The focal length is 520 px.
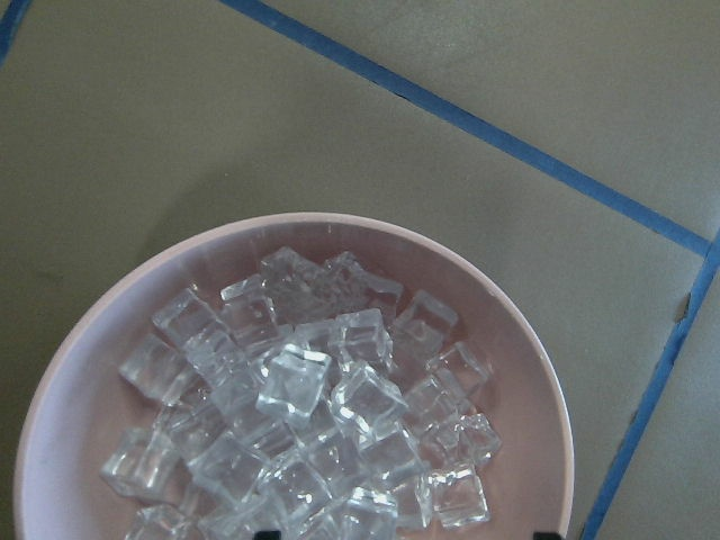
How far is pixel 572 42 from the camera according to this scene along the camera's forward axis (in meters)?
0.298

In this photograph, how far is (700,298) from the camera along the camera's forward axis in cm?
31.6

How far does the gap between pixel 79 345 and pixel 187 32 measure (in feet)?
0.580

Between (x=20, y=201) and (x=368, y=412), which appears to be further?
(x=20, y=201)

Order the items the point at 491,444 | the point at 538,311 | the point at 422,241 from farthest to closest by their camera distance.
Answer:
the point at 538,311
the point at 491,444
the point at 422,241

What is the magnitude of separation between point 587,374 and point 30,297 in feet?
1.018

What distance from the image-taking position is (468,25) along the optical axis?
290 millimetres

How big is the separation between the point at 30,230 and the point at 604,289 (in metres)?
0.317

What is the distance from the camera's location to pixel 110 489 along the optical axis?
0.743 ft

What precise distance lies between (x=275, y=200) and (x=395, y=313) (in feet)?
0.303

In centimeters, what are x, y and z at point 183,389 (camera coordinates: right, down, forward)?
(-7.9, 5.4, 23.3)

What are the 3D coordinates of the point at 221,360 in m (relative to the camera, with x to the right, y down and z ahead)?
(-0.060, 0.039, 0.222)

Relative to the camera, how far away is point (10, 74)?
262 millimetres

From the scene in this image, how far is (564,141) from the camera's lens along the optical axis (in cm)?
30.0

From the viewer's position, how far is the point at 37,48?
0.263m

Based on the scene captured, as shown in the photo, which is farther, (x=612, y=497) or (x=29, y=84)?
(x=612, y=497)

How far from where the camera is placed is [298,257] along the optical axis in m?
0.229

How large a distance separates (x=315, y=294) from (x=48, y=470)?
122mm

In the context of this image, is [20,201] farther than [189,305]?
Yes

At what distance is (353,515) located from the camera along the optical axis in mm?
211

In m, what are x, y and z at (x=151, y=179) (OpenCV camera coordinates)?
(-0.110, -0.046, 0.272)

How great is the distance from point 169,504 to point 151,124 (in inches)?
7.35

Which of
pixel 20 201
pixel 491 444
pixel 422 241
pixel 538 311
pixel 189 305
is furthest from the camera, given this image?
pixel 538 311
